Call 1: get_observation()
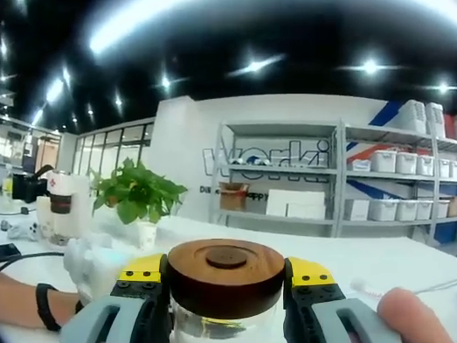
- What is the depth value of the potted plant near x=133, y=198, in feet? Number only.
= 2
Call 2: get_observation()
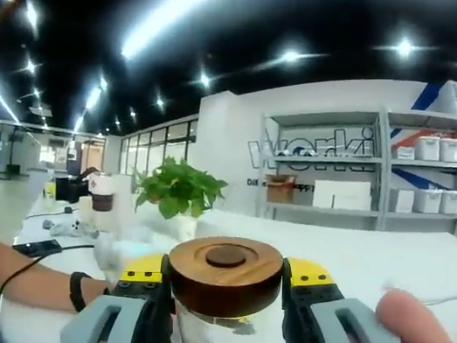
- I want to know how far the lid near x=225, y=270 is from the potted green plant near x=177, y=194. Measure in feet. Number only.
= 2
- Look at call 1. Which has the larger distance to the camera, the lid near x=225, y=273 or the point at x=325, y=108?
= point at x=325, y=108
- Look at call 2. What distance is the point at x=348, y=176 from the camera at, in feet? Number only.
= 7
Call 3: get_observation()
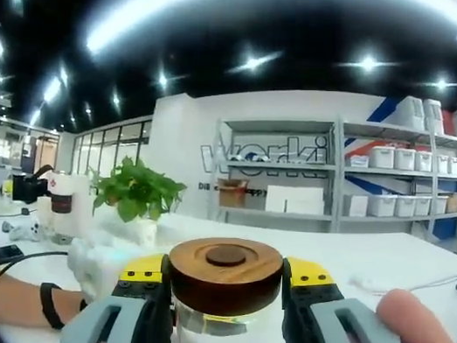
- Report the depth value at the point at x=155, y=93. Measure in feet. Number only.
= 11
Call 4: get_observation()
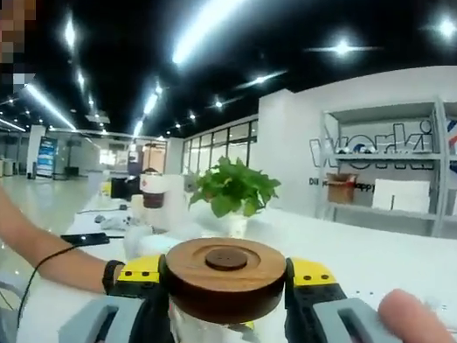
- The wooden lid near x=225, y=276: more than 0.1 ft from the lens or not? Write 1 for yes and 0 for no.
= 1
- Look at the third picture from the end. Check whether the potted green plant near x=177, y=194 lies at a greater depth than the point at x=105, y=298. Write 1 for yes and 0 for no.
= 1
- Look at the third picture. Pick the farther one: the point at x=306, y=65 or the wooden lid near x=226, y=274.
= point at x=306, y=65
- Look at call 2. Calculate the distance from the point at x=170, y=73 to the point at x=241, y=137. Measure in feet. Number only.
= 6
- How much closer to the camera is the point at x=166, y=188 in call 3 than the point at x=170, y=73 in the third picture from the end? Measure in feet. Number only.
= 8
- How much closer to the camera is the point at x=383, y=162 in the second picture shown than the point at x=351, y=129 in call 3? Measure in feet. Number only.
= 2
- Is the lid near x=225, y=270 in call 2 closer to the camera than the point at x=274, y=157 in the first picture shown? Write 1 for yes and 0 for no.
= 1
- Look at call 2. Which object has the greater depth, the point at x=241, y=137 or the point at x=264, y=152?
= point at x=241, y=137
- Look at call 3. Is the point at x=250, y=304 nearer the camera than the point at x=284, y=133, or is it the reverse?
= point at x=250, y=304
